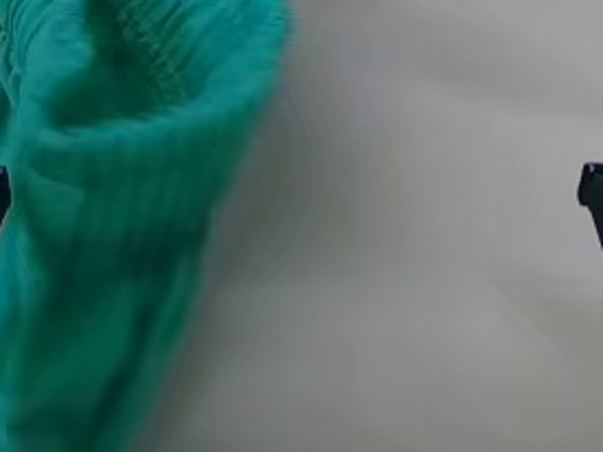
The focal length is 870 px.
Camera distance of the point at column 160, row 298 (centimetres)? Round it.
13 centimetres
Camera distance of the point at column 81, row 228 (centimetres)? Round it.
10 centimetres
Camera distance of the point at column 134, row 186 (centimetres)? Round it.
10 centimetres
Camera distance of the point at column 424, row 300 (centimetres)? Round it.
14 centimetres
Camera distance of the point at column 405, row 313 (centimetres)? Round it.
14 centimetres
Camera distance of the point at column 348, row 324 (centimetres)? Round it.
14 centimetres
